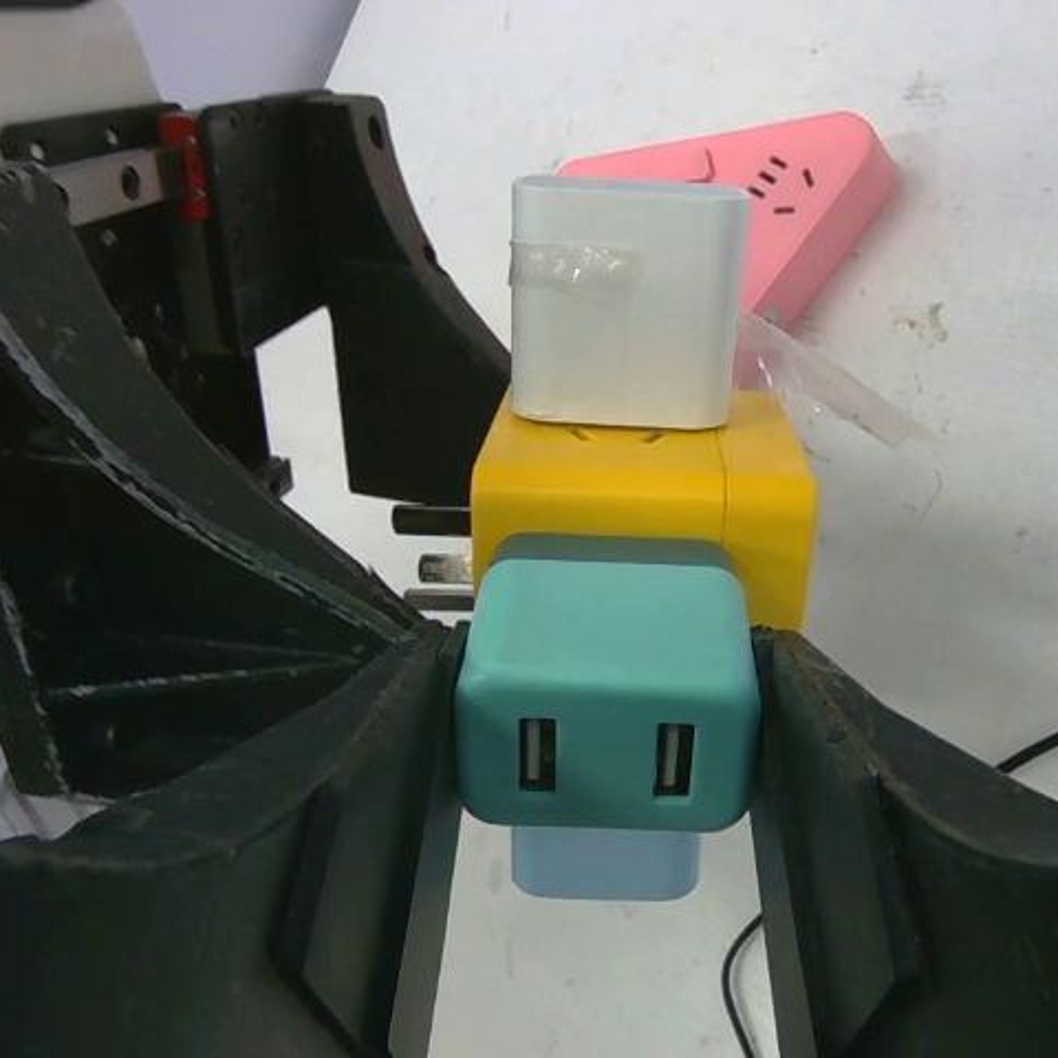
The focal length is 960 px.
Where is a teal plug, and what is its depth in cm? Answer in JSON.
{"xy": [609, 699], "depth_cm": 12.1}
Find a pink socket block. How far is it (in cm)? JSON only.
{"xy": [810, 164], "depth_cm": 33.3}
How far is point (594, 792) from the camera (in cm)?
12.5
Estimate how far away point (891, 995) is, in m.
0.069
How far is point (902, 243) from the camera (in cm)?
33.9
